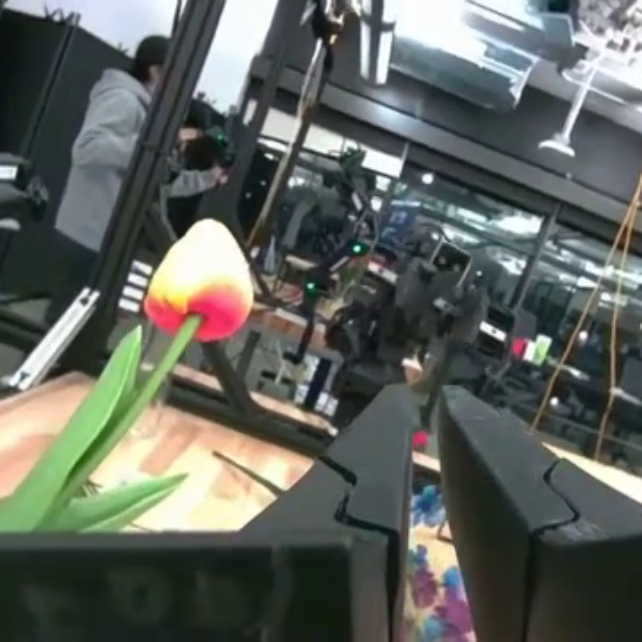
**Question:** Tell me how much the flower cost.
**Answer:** I can't tell what the flower cost from a photo.

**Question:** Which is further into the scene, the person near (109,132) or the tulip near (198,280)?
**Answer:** The person.

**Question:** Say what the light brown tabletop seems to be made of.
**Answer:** It seems to be made of wood, or something with a wood-grain look.

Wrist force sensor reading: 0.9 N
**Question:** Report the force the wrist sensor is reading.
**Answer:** The wrist force sensor reads 0.9 N.

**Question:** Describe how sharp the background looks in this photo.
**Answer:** Somewhat blurry and grainy.

